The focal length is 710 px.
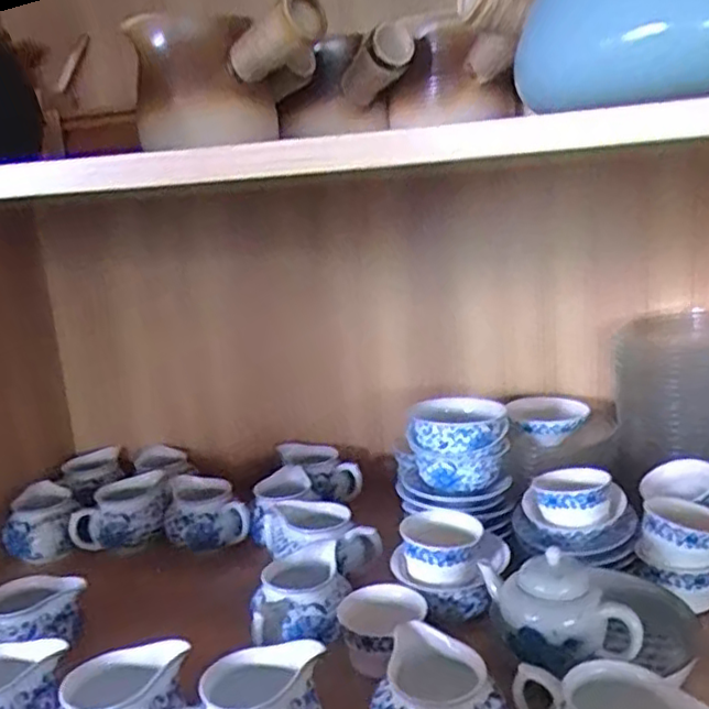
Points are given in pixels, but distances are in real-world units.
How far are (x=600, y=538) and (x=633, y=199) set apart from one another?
32.2cm

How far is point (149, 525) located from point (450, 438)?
12.68 inches

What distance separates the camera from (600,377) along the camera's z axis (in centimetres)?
81.1

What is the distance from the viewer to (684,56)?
33.0 centimetres

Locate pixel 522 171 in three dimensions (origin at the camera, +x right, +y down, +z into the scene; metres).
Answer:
(0.158, -0.173, 0.668)

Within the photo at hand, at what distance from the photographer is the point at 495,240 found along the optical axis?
737 mm

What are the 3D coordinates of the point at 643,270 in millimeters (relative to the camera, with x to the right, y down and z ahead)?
(302, -88, 740)

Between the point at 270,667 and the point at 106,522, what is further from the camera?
the point at 106,522

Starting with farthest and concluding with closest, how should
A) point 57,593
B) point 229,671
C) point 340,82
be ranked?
point 340,82, point 57,593, point 229,671

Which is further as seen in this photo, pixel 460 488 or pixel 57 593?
pixel 460 488

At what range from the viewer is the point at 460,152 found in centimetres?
29.2

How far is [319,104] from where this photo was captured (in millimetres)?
662

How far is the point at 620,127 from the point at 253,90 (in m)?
0.418

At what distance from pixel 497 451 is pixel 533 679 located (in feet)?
0.810

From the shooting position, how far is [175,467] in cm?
80.6

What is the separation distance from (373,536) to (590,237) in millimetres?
369

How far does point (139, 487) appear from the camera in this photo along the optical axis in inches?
30.34

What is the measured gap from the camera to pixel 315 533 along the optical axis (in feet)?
2.062

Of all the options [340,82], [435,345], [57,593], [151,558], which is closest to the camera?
[57,593]

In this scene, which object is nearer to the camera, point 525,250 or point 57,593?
point 57,593

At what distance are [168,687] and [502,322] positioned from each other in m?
0.531

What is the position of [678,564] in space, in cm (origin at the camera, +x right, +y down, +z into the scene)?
(24.9, 16.1, 54.5)

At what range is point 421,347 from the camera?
35.23 inches
